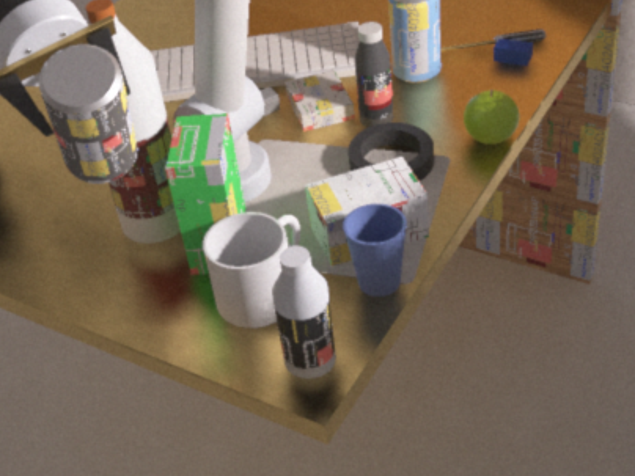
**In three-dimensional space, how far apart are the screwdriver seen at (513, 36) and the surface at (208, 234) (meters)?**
0.62 meters

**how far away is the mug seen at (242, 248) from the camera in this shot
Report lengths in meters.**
1.19 meters

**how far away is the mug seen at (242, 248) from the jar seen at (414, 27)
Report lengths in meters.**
0.43 meters

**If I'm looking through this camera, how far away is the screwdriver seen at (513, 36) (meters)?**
1.51 meters

